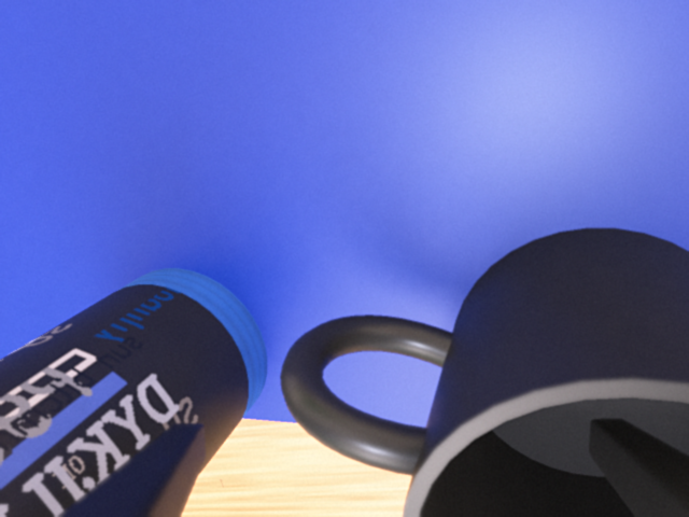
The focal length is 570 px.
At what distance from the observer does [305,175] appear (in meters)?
0.171

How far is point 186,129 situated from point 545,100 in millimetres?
105

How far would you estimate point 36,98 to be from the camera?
0.191 m

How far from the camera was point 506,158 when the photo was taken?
0.501 feet

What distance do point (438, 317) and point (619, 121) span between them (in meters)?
0.073

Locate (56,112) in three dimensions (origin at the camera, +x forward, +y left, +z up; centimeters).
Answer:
(19.0, 9.6, 4.8)

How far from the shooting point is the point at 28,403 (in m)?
0.126

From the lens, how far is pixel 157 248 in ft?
0.645

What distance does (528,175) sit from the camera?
0.501ft

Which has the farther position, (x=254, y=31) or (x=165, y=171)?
(x=165, y=171)

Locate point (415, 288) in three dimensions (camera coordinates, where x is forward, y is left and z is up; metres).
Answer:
(0.173, -0.021, -0.009)

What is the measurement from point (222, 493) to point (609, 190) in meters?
0.181

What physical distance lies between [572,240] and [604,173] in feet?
0.063

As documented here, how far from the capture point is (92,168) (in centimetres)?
19.4

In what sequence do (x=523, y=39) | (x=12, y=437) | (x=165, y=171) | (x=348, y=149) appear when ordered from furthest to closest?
(x=165, y=171)
(x=348, y=149)
(x=523, y=39)
(x=12, y=437)

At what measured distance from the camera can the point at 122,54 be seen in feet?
0.577

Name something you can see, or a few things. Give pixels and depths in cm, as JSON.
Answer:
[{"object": "mug", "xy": [515, 364], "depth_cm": 10.0}]

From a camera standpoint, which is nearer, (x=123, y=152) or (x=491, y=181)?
(x=491, y=181)
